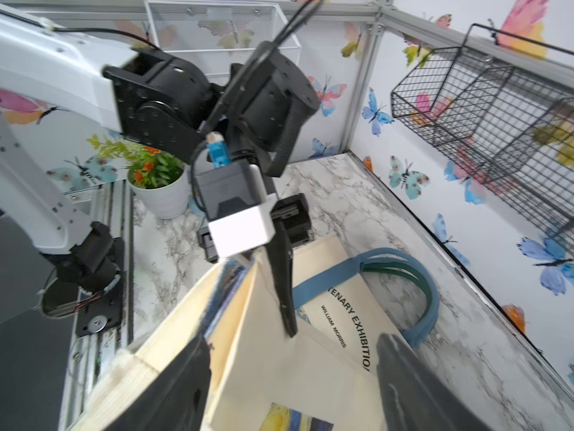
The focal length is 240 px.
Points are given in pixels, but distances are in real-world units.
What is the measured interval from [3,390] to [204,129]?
54.1cm

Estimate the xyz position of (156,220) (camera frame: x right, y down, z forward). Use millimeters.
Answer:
(-338, 11, 628)

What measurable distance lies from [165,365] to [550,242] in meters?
0.648

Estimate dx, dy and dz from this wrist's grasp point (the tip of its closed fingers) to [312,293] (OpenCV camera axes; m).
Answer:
(0.053, 0.103, 0.412)

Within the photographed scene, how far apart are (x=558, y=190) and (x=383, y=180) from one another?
421 mm

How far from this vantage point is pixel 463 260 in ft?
2.020

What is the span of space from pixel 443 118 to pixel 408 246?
0.300 meters

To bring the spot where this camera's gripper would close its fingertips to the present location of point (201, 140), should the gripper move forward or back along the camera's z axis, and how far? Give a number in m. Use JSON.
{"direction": "forward", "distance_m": 0.100}

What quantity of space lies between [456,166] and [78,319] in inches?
33.86

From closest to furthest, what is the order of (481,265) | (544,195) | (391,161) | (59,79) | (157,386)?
(157,386)
(59,79)
(544,195)
(481,265)
(391,161)

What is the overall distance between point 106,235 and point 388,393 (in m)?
0.510

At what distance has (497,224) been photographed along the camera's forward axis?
0.527 meters

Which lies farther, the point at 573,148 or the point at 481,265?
the point at 481,265

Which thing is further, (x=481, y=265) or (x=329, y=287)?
(x=481, y=265)

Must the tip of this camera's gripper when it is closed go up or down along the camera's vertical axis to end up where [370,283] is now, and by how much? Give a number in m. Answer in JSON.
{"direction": "down", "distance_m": 0.097}

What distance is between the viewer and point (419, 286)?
21.96 inches

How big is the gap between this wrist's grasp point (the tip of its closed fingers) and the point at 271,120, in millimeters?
158

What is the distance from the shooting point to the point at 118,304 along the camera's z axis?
18.76 inches

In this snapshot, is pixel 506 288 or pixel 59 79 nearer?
pixel 59 79

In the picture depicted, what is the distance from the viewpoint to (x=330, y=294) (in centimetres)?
51.4

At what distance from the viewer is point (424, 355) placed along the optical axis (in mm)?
469

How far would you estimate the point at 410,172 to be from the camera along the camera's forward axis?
2.303ft

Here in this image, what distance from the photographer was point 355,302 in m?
0.505

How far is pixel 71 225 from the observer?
0.373 meters

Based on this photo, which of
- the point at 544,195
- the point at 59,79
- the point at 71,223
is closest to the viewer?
the point at 59,79

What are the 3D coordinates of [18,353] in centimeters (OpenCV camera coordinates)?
(-46.6, 22.3, 42.1)

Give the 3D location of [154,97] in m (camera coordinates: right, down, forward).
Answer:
(-0.100, -0.083, 0.183)
